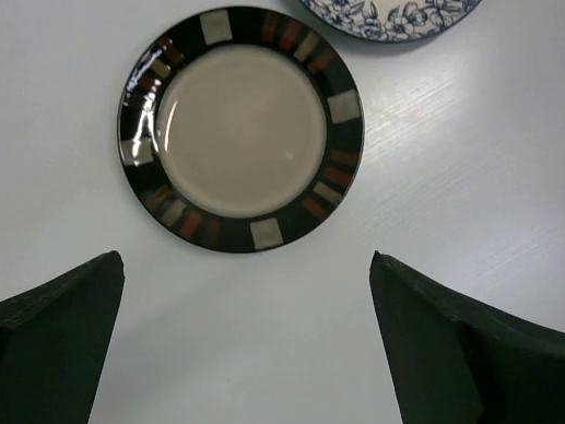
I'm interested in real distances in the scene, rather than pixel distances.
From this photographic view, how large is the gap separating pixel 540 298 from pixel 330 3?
1.157 ft

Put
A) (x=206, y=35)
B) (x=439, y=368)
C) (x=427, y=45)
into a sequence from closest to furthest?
(x=439, y=368)
(x=206, y=35)
(x=427, y=45)

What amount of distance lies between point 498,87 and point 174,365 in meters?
0.414

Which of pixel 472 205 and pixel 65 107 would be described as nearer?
pixel 65 107

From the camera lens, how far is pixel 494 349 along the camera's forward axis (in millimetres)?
72

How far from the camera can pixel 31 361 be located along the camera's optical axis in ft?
0.294

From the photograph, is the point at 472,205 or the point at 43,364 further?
the point at 472,205

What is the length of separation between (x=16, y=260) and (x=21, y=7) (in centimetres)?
24.0

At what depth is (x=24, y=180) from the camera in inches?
15.48

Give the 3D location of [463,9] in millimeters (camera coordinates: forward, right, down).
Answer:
(404, 170, -190)

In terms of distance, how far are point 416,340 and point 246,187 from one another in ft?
1.011

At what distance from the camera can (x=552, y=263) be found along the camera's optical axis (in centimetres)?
43.1

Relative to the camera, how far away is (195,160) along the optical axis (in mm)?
399

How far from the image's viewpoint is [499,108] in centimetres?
42.3

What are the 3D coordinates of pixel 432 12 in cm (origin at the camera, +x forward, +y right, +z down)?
(40.9, 14.2, -18.9)

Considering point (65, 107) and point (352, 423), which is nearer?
point (65, 107)

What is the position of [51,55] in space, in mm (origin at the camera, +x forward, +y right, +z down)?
(392, -218, -148)

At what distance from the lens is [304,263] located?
0.414 metres

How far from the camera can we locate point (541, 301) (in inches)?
16.97

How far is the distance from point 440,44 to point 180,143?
268 millimetres

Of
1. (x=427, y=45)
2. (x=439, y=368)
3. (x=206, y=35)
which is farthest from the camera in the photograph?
(x=427, y=45)

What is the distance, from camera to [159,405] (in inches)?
16.10

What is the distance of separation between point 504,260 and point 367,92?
0.212 metres
